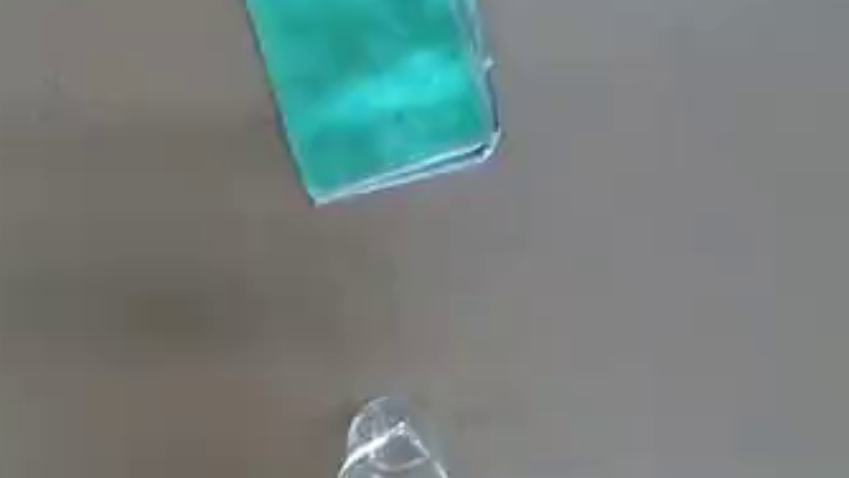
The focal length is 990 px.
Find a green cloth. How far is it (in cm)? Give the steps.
Position in the image: (364, 11)
Edge pixels: (268, 73), (478, 20)
Span in the image = √((478 - 268)² + (73 - 20)²) = 217 px
Physical span ≈ 11.5 cm
Depth = focal length × physical span / span in the image = 990 × 11.5 / 217 = 52.5 cm
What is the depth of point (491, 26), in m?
0.530
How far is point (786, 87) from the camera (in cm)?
52.2
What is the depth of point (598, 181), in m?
0.542
